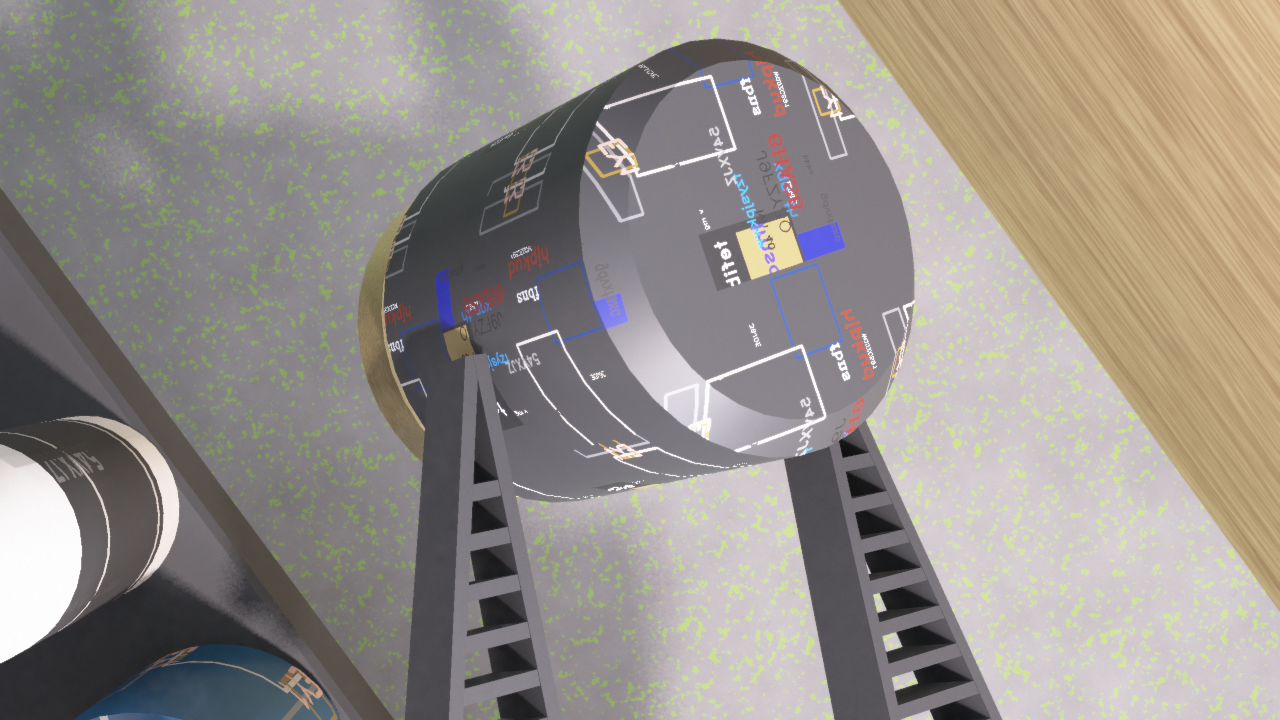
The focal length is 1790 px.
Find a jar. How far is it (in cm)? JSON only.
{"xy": [654, 277], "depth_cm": 30.3}
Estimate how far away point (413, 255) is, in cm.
35.3
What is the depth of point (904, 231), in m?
0.340
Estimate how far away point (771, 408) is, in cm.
31.3
